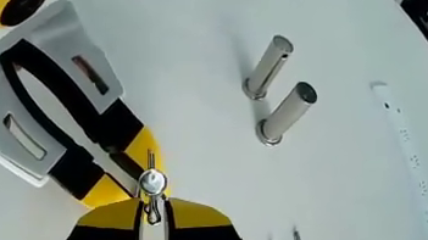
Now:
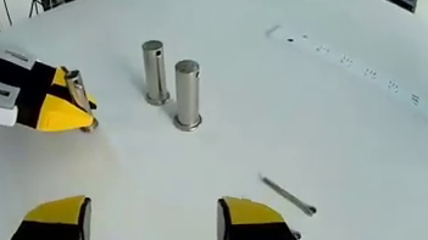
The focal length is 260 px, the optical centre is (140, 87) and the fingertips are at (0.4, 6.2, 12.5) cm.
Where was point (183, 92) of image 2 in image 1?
[287, 110]
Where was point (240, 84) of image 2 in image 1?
[328, 124]
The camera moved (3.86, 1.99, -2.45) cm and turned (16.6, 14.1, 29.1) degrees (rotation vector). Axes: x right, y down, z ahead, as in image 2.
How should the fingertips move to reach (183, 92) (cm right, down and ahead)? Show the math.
Match in image 1: (287, 110)
Lens distortion: too large to triangulate
Estimated depth ≈ 21.1 cm
Right of the camera = (x − centre x) × depth / focal length = (183 − 140) × 21.1 / 260 = 3.5 cm
Down from the camera = (y − centre y) × depth / focal length = (92 − 87) × 21.1 / 260 = 0.4 cm
Offset = (right, down, depth) − fingertips = (3.5, 0.4, 21.1) − (0.4, 6.2, 12.5) = (3.1, -5.8, 8.6) cm
Between the fingers? no
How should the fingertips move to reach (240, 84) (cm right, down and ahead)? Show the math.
Match in image 1: (328, 124)
Lens distortion: too large to triangulate
Estimated depth ≈ 27.8 cm
Right of the camera ≈ 11.4 cm
Down from the camera ≈ -0.3 cm
Offset = (right, down, depth) − fingertips = (11.4, -0.3, 27.8) − (0.4, 6.2, 12.5) = (11.0, -6.5, 15.3) cm
Between the fingers? no
